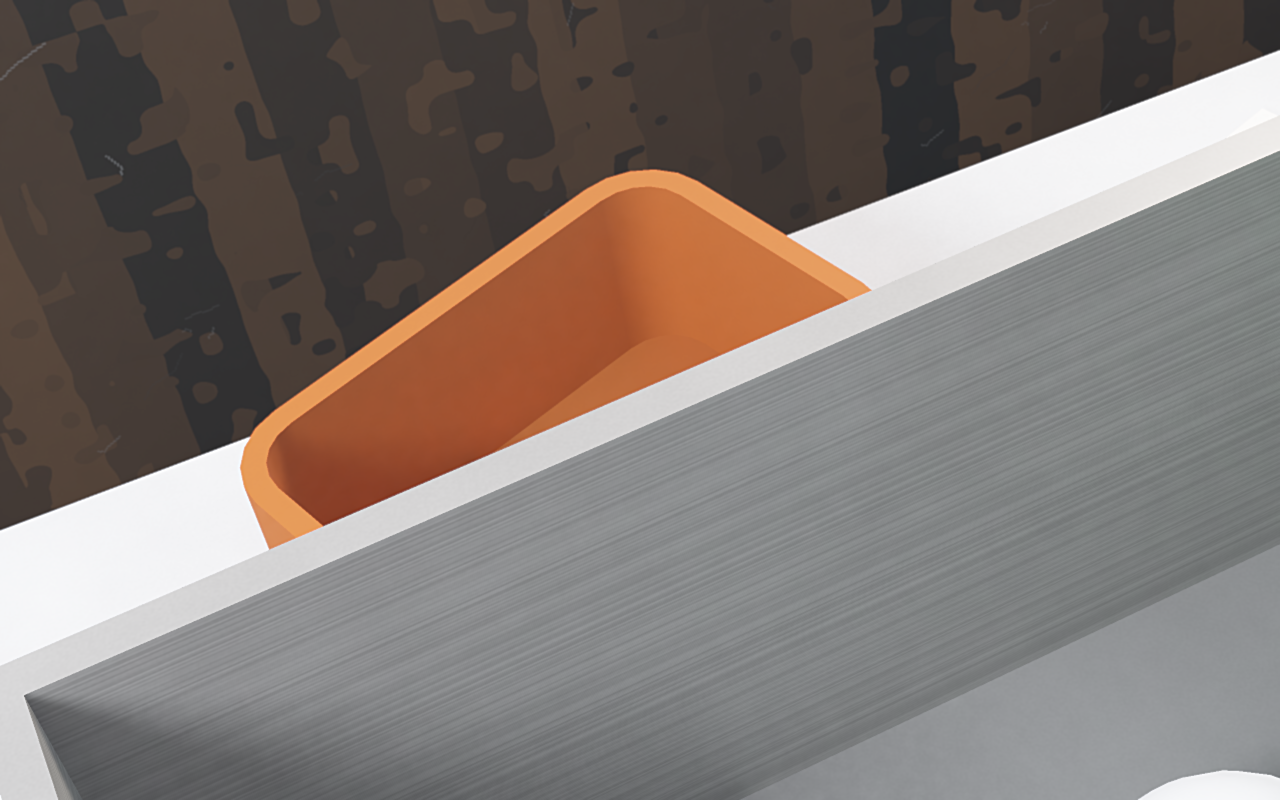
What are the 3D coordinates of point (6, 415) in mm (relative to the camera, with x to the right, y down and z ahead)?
(-223, 5, 811)

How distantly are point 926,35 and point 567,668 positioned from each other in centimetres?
48.4

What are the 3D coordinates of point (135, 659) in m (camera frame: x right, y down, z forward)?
(-0.082, 0.042, 0.373)

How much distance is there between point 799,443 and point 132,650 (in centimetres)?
12.1

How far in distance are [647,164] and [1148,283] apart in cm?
43.7

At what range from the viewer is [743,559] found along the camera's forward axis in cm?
42.4

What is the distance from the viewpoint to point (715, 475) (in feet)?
1.330

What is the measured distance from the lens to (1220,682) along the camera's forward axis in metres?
0.477

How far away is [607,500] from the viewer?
397 mm

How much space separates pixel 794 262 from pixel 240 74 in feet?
0.999

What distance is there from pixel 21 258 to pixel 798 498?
1.402ft

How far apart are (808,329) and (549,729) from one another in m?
0.093

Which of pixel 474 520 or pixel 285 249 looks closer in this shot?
pixel 474 520

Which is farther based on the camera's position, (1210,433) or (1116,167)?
(1116,167)

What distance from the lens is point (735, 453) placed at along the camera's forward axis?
0.404 metres

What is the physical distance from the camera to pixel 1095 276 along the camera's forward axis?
415mm

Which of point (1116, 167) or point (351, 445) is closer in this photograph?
point (351, 445)

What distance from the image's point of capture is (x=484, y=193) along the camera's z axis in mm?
825

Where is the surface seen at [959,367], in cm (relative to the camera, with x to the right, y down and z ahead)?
(5.8, -0.6, 41.5)

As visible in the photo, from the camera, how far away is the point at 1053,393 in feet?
1.415

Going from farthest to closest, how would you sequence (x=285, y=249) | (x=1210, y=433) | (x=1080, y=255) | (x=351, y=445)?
(x=285, y=249), (x=351, y=445), (x=1210, y=433), (x=1080, y=255)

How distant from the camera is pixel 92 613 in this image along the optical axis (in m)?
0.539

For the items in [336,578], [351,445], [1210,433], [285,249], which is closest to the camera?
[336,578]
